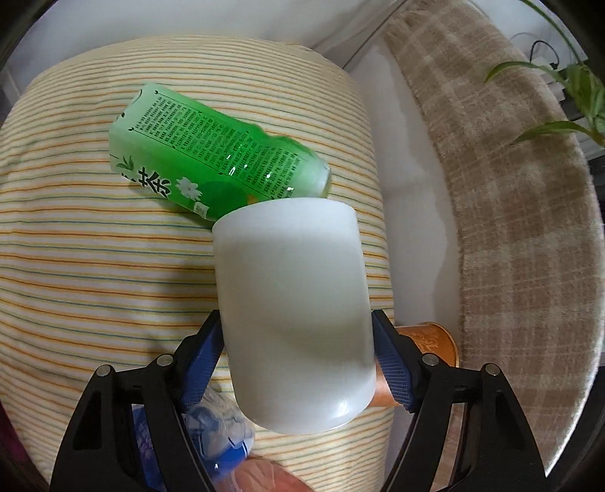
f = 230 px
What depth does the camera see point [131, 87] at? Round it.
Point [131, 87] sits about 0.12 m away.

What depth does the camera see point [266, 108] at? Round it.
Point [266, 108] sits about 0.17 m away.

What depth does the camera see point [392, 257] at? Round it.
Point [392, 257] sits about 0.22 m away.

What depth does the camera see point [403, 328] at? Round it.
Point [403, 328] sits about 0.15 m away.

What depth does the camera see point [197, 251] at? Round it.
Point [197, 251] sits about 0.14 m away.

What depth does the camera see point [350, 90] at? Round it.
Point [350, 90] sits about 0.23 m away.

